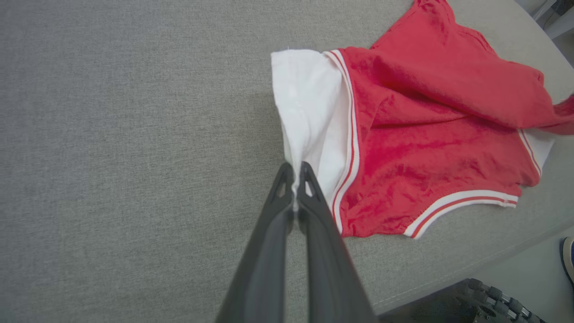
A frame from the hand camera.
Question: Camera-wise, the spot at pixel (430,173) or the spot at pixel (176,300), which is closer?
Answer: spot at pixel (176,300)

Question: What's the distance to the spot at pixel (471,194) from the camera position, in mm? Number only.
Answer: 232

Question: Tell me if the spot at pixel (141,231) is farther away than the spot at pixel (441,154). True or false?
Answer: false

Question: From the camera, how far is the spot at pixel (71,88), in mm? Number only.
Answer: 184

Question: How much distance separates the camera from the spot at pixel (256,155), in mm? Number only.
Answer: 196

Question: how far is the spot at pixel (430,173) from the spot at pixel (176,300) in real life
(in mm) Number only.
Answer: 251

